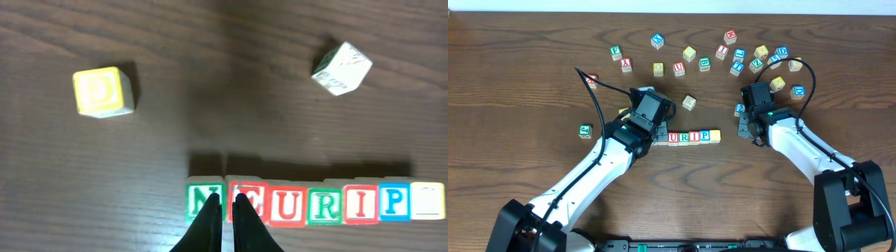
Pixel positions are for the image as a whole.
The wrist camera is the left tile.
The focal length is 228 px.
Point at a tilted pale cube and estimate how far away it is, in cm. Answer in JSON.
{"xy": [341, 68], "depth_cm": 18.4}
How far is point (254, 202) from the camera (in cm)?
16.8
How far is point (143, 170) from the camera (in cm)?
18.9
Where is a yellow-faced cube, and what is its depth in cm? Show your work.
Pixel: (428, 201)
Opposite edges: (428, 182), (428, 219)
Apparent size = 219 - 182 = 37 px
Real size ~ 3.0 cm
Distance = focal length * real size / apparent size = 228 * 3.0 / 37 = 18.5 cm
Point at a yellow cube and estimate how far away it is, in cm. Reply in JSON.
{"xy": [104, 91], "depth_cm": 16.0}
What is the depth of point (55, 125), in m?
0.183
